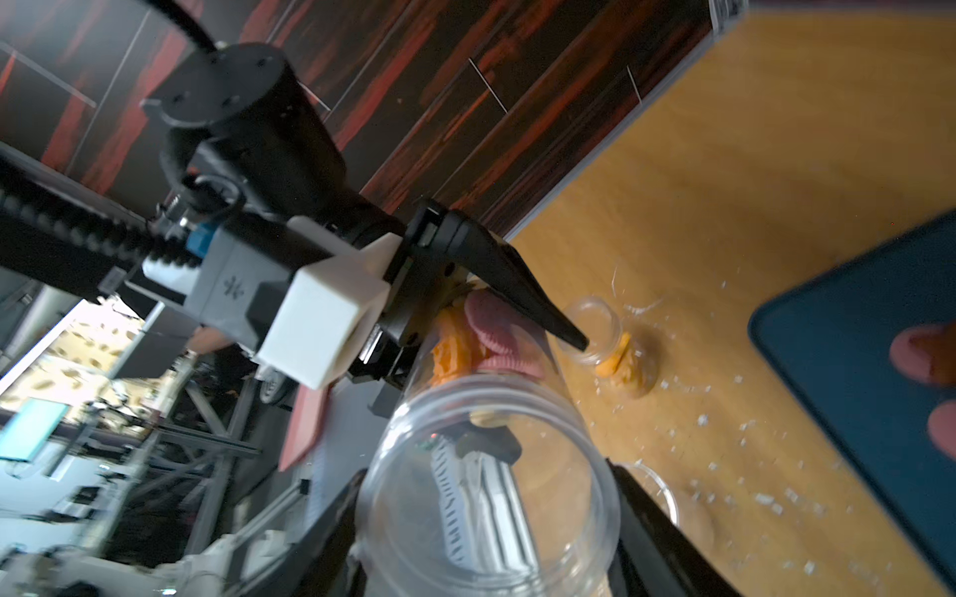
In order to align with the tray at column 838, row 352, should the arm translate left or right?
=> right
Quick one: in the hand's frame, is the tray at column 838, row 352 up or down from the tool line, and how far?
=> down 8.7 centimetres
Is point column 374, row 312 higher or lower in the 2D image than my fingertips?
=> higher
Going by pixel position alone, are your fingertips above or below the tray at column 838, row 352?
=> below
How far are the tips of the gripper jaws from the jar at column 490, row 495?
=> about 1.2 centimetres
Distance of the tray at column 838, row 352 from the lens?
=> about 29.8 centimetres
